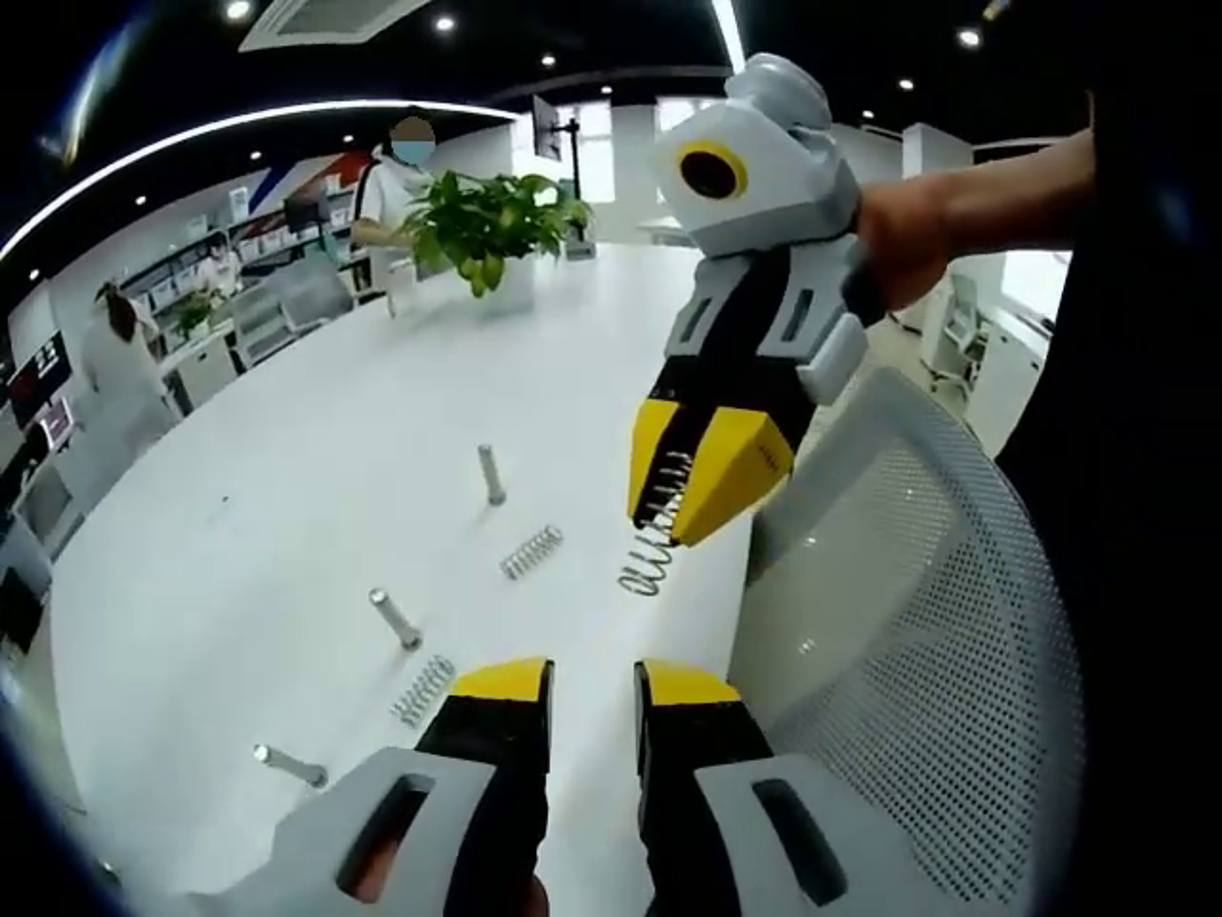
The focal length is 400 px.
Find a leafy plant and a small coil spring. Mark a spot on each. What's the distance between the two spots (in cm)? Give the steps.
Leafy plant: pixel (472, 224), depth: about 62.3 cm
Small coil spring: pixel (531, 553), depth: about 30.1 cm
Difference across the image: about 56.2 cm
Depth difference = 62.3 - 30.1 = 32.2 cm
Straight-line distance = sqrt(difference across the image^2 + depth difference^2) = sqrt(56.2^2 + 32.2^2) = 64.8 cm
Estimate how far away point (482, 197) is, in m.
0.606
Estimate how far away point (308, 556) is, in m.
0.297
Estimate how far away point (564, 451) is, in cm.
40.7
